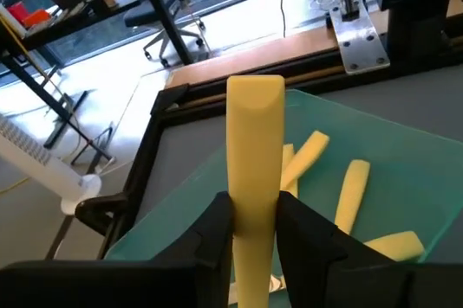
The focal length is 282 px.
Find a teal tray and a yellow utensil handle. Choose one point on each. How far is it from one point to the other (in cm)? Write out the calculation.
Teal tray: pixel (432, 161), depth ≈ 20.9 cm
Yellow utensil handle: pixel (255, 143), depth ≈ 8.9 cm
Difference across the image ≈ 14.6 cm
Depth difference = 20.9 − 8.9 = 12.0 cm
Straight-line distance = √(difference across the image² + depth difference²) = √(14.6² + 12.0²) = 18.9 cm
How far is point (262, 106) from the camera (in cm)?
8.5
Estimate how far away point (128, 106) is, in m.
2.313
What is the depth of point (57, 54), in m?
3.299
